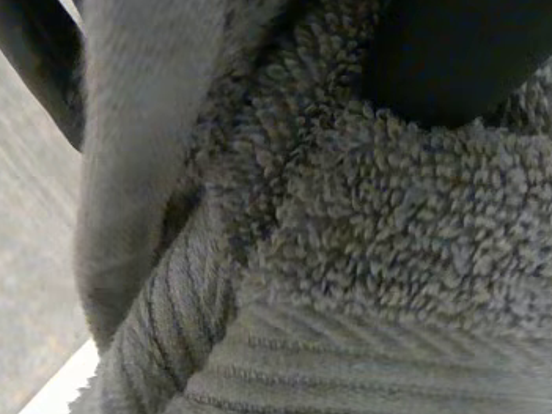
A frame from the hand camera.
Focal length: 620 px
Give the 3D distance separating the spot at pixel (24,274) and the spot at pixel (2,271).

The spot at pixel (2,271) lies at a distance from the spot at pixel (24,274) of about 24mm.

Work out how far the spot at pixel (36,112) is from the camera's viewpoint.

The camera sees the spot at pixel (36,112) at a depth of 656mm.

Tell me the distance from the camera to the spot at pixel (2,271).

In camera coordinates, the spot at pixel (2,271) has a depth of 655mm.

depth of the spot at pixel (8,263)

The distance from the camera to the spot at pixel (8,263) is 658mm.

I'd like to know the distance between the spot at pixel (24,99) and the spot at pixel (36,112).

Measured point to point, the spot at pixel (24,99) and the spot at pixel (36,112) are 19mm apart.

